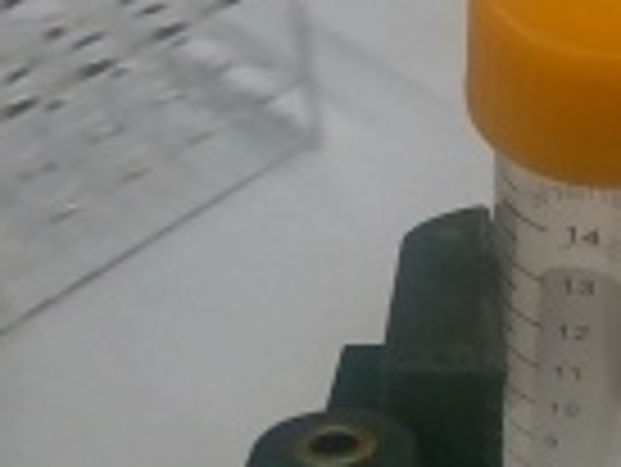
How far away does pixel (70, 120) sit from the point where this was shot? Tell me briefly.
I'd say 12.3 in.
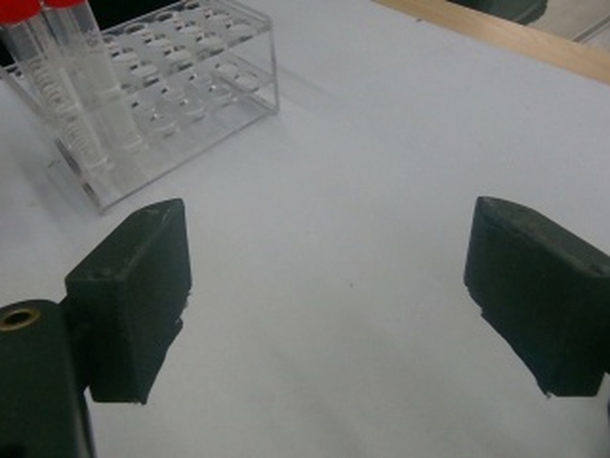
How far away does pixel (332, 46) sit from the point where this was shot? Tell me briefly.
I'd say 15.4 in.
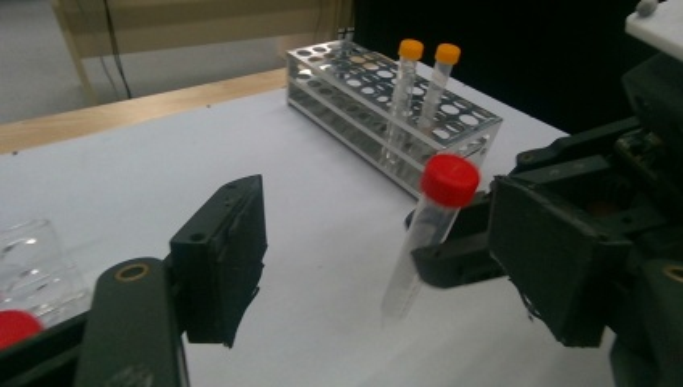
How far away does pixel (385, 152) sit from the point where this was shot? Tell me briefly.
I'd say 14.3 in.
